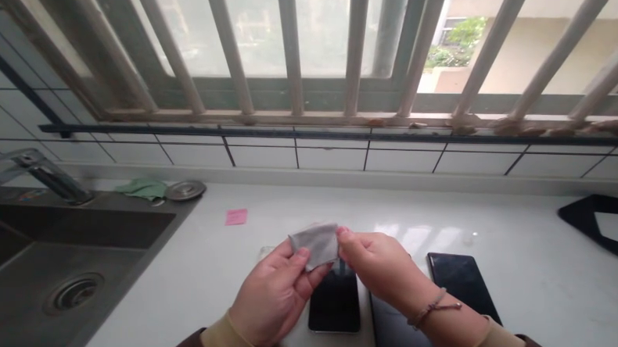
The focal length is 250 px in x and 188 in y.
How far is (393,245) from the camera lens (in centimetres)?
29.9

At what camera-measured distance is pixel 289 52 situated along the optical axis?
15.18 inches

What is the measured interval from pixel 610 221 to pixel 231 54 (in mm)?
781

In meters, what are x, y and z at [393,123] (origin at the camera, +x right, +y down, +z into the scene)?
(0.157, -0.123, 0.459)

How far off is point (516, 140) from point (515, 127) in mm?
38

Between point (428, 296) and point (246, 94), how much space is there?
490mm

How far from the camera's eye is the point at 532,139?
0.45m

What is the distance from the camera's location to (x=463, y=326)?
0.768ft

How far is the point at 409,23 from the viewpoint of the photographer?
435mm

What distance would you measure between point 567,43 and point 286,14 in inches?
15.77

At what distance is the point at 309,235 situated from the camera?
1.054ft

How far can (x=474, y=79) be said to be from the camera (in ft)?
1.32

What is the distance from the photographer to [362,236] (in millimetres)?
314

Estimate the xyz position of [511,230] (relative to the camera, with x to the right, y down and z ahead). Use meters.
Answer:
(0.377, 0.141, 0.456)

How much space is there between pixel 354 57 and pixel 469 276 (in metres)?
0.49

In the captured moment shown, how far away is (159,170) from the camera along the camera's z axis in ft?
2.04

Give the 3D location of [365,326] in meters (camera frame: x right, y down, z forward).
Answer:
(0.075, 0.270, 0.334)

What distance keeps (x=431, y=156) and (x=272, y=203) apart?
1.289 feet
